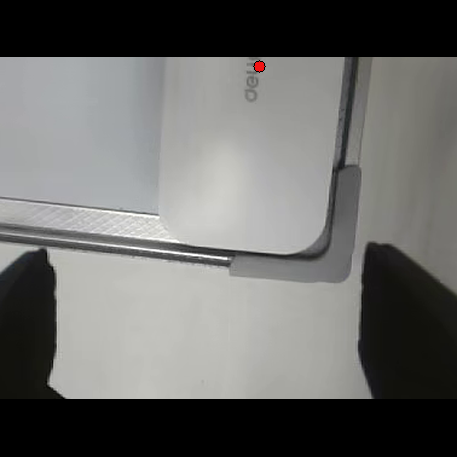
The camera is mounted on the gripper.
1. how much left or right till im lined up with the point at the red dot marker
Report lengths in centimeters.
2.1 right
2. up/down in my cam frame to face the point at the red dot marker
up
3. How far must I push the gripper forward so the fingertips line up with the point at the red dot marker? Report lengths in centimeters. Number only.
10.5
